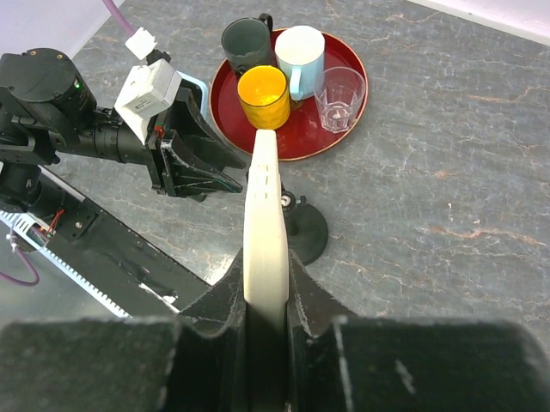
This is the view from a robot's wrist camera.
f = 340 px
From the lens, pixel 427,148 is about 590 millimeters away.
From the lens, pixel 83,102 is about 318 millimeters away.
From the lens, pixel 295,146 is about 622 millimeters away.
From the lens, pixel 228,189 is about 400 millimeters away.
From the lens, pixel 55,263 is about 615 millimeters away.
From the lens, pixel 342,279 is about 539 millimeters away.
